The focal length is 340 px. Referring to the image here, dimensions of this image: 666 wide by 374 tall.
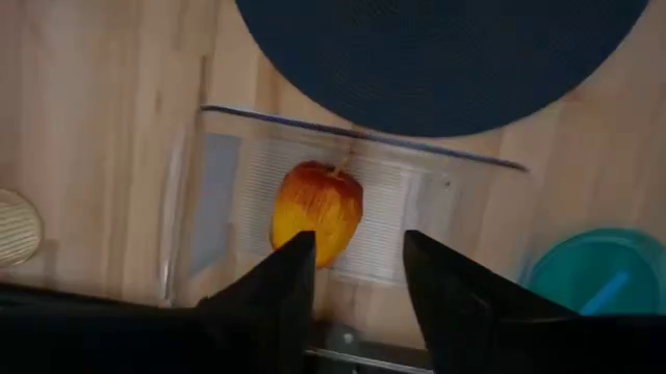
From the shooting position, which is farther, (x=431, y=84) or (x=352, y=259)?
(x=352, y=259)

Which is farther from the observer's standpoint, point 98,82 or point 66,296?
point 66,296

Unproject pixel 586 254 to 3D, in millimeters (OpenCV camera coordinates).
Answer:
(245, 62, 326)

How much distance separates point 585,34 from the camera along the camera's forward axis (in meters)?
0.296

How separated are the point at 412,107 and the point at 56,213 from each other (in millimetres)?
369

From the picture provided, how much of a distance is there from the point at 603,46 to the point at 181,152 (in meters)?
0.399

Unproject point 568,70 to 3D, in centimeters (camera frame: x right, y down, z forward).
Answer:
(21.0, -10.9, 30.1)

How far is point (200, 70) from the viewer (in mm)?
314

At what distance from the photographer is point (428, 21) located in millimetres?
299

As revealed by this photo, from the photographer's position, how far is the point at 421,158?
1.045 feet

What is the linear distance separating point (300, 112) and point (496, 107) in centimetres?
18.1

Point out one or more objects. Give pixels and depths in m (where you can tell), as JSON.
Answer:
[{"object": "clear tray", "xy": [208, 187]}, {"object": "red-orange apple", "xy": [317, 209], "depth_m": 0.256}]

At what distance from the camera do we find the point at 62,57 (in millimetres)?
316

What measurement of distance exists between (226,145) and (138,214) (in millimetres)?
115

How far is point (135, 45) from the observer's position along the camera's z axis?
31.2cm

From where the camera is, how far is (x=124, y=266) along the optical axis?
1.131ft

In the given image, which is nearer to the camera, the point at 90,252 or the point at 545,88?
the point at 545,88

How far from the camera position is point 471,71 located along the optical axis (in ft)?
0.996
